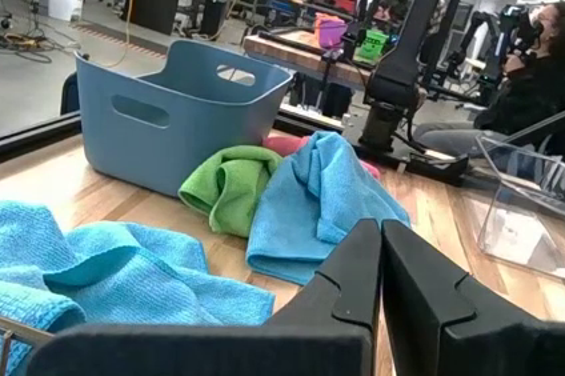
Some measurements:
With the light blue fuzzy towel @ column 120, row 271 as the goal, is the required motion of the green towel @ column 224, row 187 to the left or to the right in the image?
left
Destination is the green towel @ column 224, row 187. Moving the light blue fuzzy towel @ column 120, row 271 there: closer to the camera or farther from the camera?
farther
On the screen, to get to the light blue fuzzy towel @ column 120, row 271, which vertical direction does the green towel @ column 224, row 187 need to take?
down
